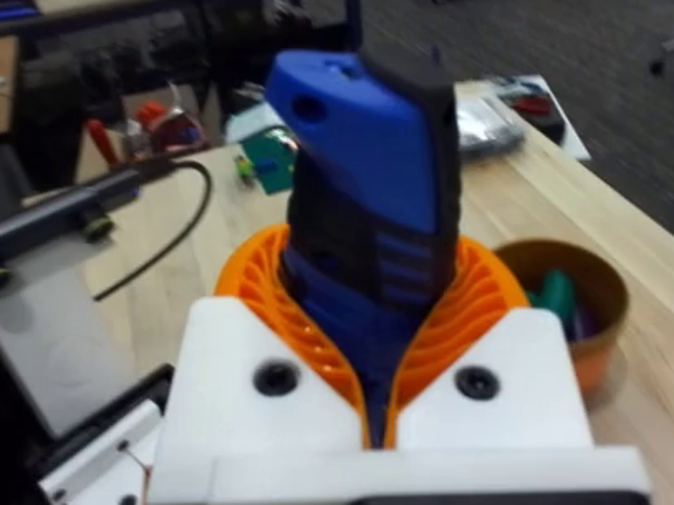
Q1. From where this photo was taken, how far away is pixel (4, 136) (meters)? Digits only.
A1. 1.38

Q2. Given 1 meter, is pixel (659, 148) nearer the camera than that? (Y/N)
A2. N

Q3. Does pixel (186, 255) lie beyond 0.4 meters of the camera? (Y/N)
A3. Y

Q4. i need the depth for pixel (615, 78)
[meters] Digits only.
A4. 2.91

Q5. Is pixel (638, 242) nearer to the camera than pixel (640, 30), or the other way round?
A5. pixel (638, 242)

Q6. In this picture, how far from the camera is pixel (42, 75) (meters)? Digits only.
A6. 1.96

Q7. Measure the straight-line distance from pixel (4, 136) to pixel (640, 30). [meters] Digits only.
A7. 3.36

